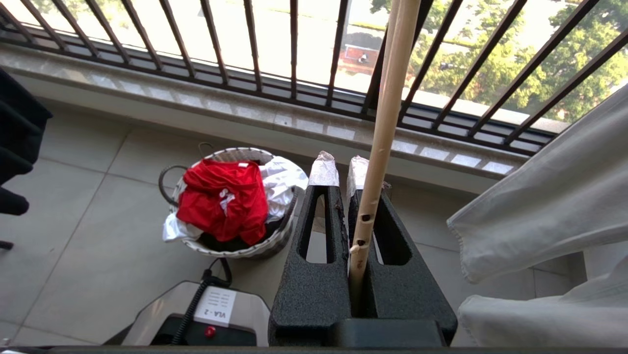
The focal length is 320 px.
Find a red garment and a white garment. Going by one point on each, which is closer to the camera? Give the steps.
Red garment: pixel (223, 182), depth ~ 92.1 cm
White garment: pixel (550, 213), depth ~ 56.7 cm
Comparison: 56.7 < 92.1
Answer: white garment
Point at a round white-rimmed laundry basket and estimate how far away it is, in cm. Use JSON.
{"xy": [267, 249], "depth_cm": 99.1}
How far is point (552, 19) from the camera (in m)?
0.730
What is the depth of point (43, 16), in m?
1.124
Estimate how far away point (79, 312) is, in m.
1.162
